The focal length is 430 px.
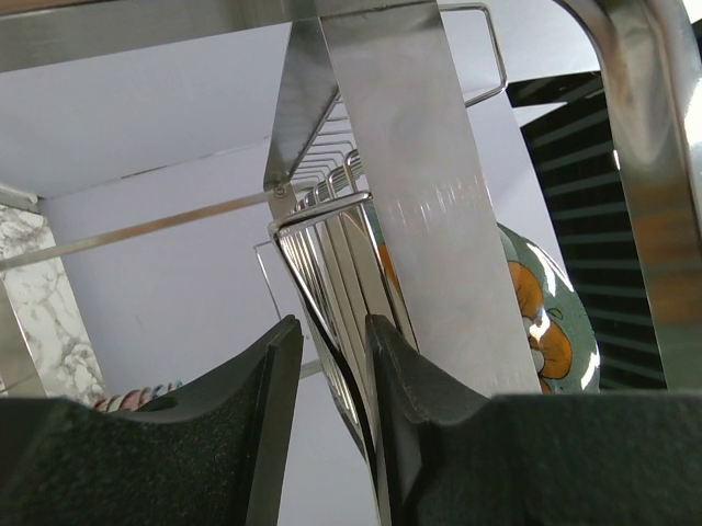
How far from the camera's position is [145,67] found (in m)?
0.47

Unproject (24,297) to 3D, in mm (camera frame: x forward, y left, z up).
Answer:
(574, 447, -39)

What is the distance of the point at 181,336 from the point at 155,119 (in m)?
0.38

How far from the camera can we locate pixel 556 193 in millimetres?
2495

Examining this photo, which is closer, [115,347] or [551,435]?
[551,435]

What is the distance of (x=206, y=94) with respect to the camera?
1.900 ft

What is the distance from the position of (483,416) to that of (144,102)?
619 millimetres

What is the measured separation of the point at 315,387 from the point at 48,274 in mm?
486

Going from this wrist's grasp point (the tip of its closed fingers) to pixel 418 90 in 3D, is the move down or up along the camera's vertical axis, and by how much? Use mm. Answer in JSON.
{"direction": "up", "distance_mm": 75}

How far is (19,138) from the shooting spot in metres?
0.52

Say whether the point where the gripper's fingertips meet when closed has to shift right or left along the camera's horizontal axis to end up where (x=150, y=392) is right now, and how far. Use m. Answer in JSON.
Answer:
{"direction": "left", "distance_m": 0.262}

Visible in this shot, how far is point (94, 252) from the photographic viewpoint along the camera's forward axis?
2.513 ft

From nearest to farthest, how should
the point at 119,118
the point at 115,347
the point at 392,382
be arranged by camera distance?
1. the point at 392,382
2. the point at 119,118
3. the point at 115,347

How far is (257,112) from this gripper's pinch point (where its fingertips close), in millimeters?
623

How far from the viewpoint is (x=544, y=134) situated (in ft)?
8.05

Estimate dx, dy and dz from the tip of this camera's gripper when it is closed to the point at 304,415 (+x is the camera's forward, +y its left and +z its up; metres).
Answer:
(0.675, 0.091, -0.264)

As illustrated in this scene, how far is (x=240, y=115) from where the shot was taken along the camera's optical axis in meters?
0.68

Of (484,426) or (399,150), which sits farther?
(399,150)

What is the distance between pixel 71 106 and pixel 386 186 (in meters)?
0.52

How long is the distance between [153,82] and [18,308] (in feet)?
1.11

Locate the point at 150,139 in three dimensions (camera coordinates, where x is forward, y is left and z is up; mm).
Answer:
(660, 316, 200)

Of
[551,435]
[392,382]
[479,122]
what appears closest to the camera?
[551,435]

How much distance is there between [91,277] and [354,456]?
1.931 feet

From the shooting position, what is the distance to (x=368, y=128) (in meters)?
0.14

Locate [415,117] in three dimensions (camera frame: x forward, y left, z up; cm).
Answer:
(13.6, -1.9, 4.8)

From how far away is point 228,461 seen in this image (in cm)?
6.2

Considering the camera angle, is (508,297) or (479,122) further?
(479,122)
